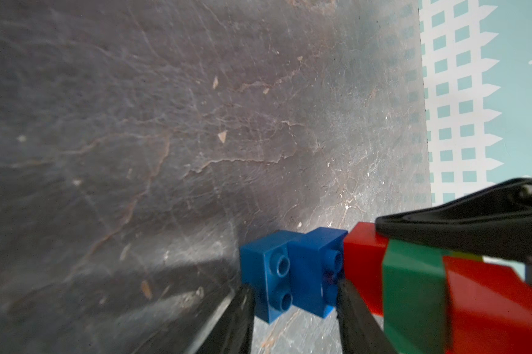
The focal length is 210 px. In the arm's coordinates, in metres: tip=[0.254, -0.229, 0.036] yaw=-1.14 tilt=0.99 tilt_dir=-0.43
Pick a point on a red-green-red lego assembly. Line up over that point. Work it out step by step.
Red-green-red lego assembly: at (506, 329)
Going straight down, the gripper lands at: (280, 288)
Offset right in the image ≈ 0.008 m
Offset up in the image ≈ 0.007 m, ignoring height (the point only appears below the landing spot because of the viewpoint)
Image right, in the arm's axes = (cos(yaw), sin(yaw)) = (cos(-1.14), sin(-1.14)) = (0.418, -0.909)
Image up, in the arm's axes = (-sin(yaw), cos(yaw)) = (0.909, 0.418)
Move = offset right × image right + offset up × image up = 0.008 × (0.418, -0.909) + 0.007 × (0.909, 0.418) = (0.010, -0.004) m
New position = tip + move = (0.254, -0.229) + (0.010, -0.004) = (0.264, -0.233) m
Distance to move = √(0.010² + (-0.004)²) = 0.011 m
Lined up before the move (within 0.02 m)? 0.011 < 0.02, so yes
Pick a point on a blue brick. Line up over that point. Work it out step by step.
Blue brick: at (316, 250)
Going straight down, the gripper lands at: (280, 288)
Offset right in the image ≈ 0.007 m
Offset up in the image ≈ 0.019 m
Image right, in the arm's axes = (cos(yaw), sin(yaw)) = (cos(-1.14), sin(-1.14)) = (0.418, -0.909)
Image up, in the arm's axes = (-sin(yaw), cos(yaw)) = (0.909, 0.418)
Move = offset right × image right + offset up × image up = 0.007 × (0.418, -0.909) + 0.019 × (0.909, 0.418) = (0.020, 0.002) m
New position = tip + move = (0.254, -0.229) + (0.020, 0.002) = (0.274, -0.227) m
Distance to move = √(0.020² + 0.002²) = 0.02010 m
Lined up before the move (within 0.02 m)? 0.02010 ≥ 0.02, so no
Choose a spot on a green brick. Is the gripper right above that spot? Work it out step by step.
Green brick: at (414, 275)
Going straight down, the gripper lands at: (280, 288)
Offset right in the image ≈ 0.011 m
Offset up in the image ≈ 0.015 m
Image right, in the arm's axes = (cos(yaw), sin(yaw)) = (cos(-1.14), sin(-1.14)) = (0.418, -0.909)
Image up, in the arm's axes = (-sin(yaw), cos(yaw)) = (0.909, 0.418)
Move = offset right × image right + offset up × image up = 0.011 × (0.418, -0.909) + 0.015 × (0.909, 0.418) = (0.018, -0.004) m
New position = tip + move = (0.254, -0.229) + (0.018, -0.004) = (0.272, -0.233) m
Distance to move = √(0.018² + (-0.004)²) = 0.018 m
Lined up (within 0.02 m)? 0.018 < 0.02, so yes
